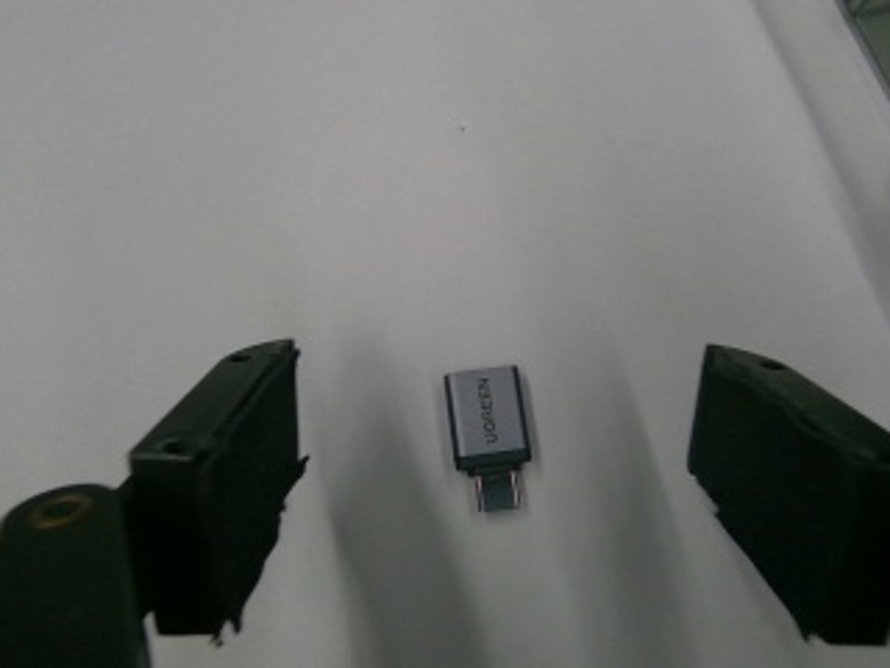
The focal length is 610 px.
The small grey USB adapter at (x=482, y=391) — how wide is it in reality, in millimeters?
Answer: 13 millimeters
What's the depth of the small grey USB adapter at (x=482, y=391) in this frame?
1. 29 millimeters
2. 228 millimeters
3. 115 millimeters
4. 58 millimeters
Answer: 3
